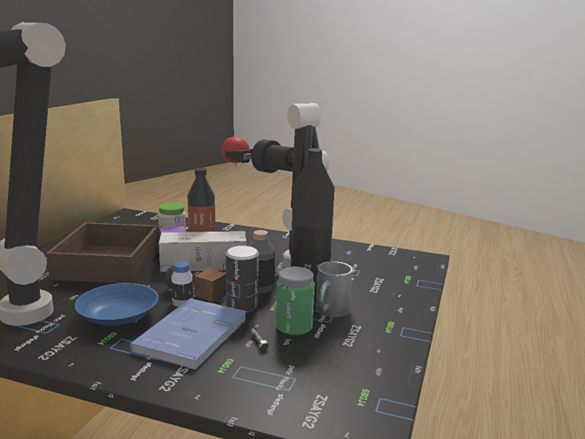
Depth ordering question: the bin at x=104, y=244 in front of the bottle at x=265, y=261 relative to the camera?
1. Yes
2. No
2
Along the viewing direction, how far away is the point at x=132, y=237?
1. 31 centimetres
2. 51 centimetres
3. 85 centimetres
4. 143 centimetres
4
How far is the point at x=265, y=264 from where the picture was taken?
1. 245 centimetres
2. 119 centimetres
2
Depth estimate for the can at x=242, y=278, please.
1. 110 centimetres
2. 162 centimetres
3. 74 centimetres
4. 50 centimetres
1
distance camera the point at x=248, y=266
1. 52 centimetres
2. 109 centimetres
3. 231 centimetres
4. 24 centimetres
2
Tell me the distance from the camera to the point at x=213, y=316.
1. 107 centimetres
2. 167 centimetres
1
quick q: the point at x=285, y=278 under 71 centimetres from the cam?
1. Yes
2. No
2
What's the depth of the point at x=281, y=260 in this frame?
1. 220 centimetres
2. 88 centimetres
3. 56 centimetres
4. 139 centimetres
4
